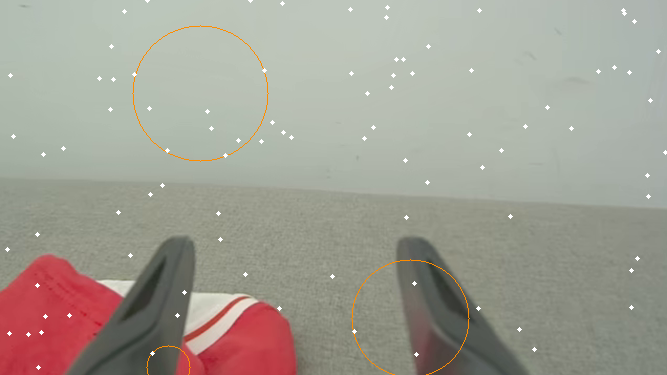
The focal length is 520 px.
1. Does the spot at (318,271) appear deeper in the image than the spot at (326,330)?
Yes.
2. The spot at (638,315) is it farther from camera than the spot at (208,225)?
No.
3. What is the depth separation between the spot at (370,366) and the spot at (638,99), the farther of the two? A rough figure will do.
29 cm.
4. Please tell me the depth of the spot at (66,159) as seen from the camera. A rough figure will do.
71 cm.
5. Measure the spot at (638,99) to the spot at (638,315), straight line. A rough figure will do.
33 cm.
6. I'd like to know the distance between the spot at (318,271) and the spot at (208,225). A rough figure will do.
12 cm.
